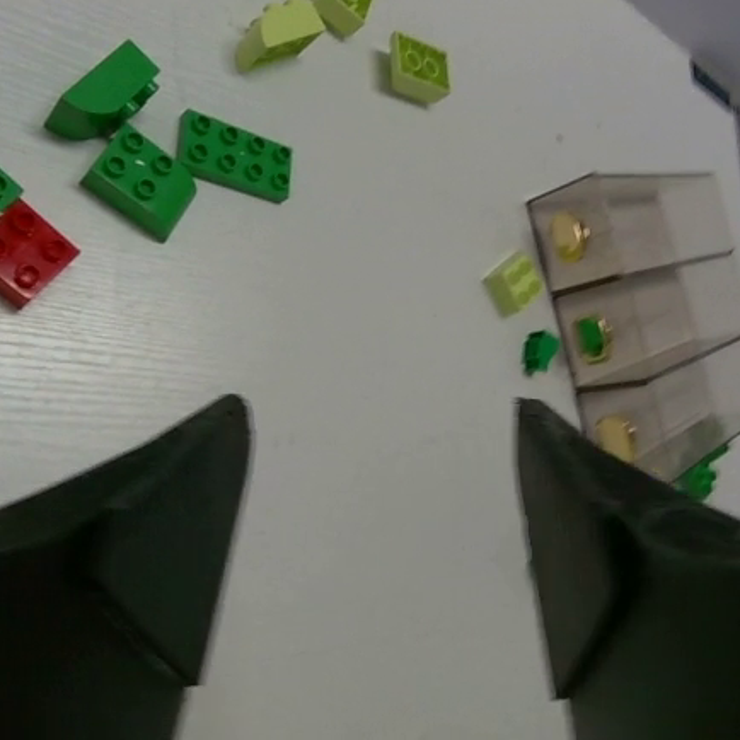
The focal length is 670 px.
Swinging the camera left or right: which one points it more away from the dark green lego near <220, 152>?
[A] right
[B] left
=> A
Would a person facing the camera need to reach to their left to get the small green brick near <137, 178>?
[A] no
[B] yes
=> A
To get the dark green lego near <220, 152> out of the picture by the longest sideways route, do I slide it right or left?
[A] right
[B] left
=> A
